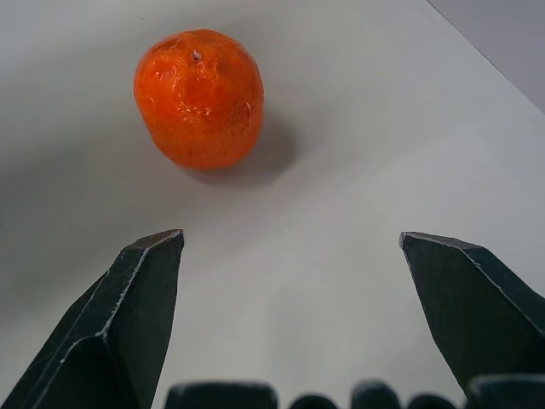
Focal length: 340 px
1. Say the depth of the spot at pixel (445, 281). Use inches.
3.2
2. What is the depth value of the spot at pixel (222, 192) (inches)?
7.9
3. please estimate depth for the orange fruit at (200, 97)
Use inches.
6.1
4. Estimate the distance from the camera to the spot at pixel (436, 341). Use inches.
3.3
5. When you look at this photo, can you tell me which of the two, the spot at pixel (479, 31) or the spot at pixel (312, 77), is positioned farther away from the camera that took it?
spot at pixel (479, 31)
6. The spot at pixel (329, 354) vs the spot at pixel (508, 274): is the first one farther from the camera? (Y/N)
Y
